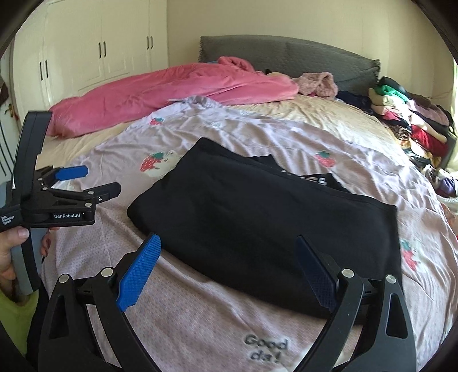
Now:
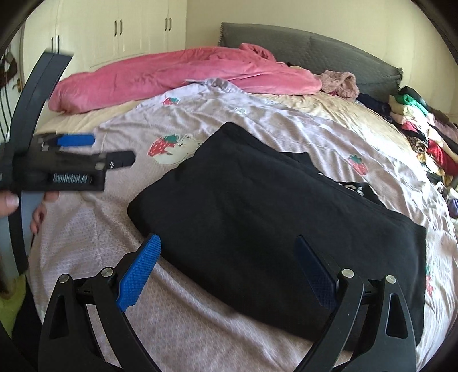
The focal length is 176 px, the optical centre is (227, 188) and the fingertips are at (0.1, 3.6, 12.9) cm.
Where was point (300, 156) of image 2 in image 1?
[265, 159]
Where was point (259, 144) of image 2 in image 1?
[229, 153]
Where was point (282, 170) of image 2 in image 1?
[246, 171]
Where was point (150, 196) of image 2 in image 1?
[144, 201]
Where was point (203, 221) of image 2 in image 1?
[193, 220]
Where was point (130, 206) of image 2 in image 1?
[128, 209]
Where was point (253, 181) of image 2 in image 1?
[227, 184]
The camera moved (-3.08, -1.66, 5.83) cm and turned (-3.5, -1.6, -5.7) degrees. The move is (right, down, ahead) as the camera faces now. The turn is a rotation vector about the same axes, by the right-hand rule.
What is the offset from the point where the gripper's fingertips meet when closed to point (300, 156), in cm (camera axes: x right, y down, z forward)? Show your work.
Match in image 1: (265, 159)
Lens distortion: too large to triangulate
Depth by eye ~ 26.7 cm
Right of the camera ~ 11.8 cm
Down from the camera ~ -5.1 cm
Offset = (right, down, depth) - fingertips = (11.8, -5.1, 26.7) - (0.1, 3.6, 12.9) = (11.7, -8.7, 13.8) cm
Between the fingers? no
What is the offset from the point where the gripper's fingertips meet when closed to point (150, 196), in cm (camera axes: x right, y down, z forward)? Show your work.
Match in image 1: (144, 201)
Lens distortion: small
Without the rotation = (144, 201) rotated by (3.5, 1.6, 5.7) degrees = (150, 182)
Disparity in y = 182 - 196 = -14 px
Pixels from centre = 182 - 188 = -6 px
Depth = (focal length * move down - pixels from centre * move ahead) / disparity = (176 * (-1.66) - (-6) * 5.83) / (-14) = (-292.16 - (-34.98)) / (-14) = -257.18 / (-14) = 18.4 cm
Right of the camera ~ -8.6 cm
Down from the camera ~ 0.9 cm
Offset = (right, down, depth) - fingertips = (-8.6, 0.9, 18.4) - (0.1, 3.6, 12.9) = (-8.7, -2.7, 5.5) cm
Between the fingers? no
